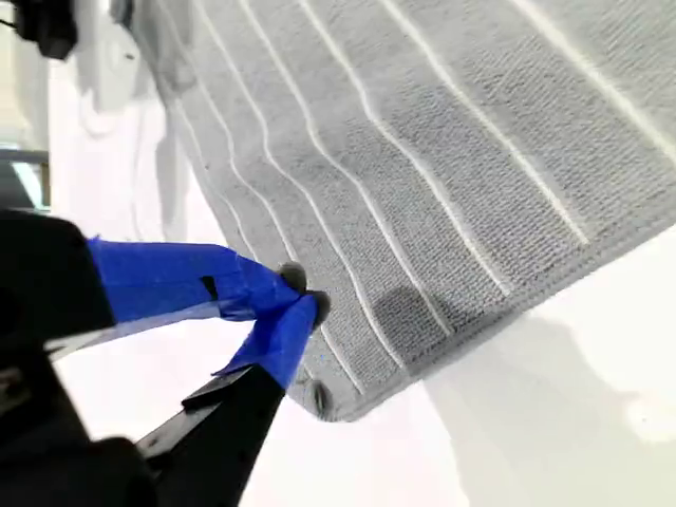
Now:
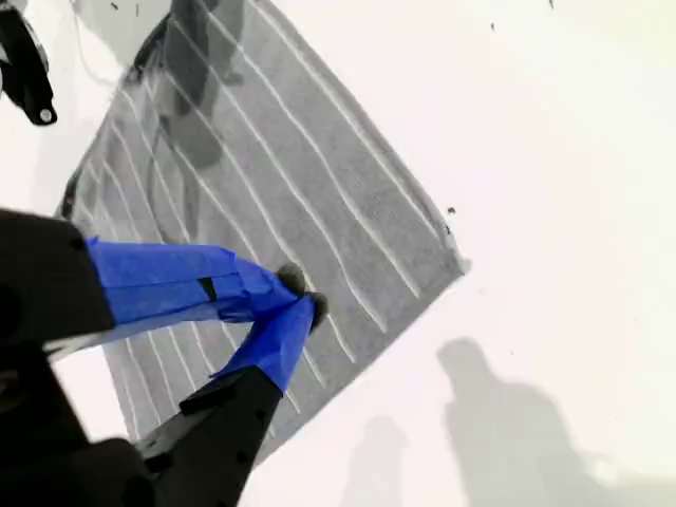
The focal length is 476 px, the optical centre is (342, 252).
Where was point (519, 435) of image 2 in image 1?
out of view
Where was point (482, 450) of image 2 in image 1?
out of view
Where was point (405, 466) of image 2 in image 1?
out of view
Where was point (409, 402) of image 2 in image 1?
out of view
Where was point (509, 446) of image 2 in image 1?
out of view
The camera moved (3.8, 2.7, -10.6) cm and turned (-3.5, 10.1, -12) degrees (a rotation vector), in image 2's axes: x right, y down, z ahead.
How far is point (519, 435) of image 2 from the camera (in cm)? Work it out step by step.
In image 1: out of view, so can't triangulate
Depth ≈ 16.8 cm
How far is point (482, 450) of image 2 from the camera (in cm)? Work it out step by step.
In image 1: out of view, so can't triangulate
Depth ≈ 17.7 cm
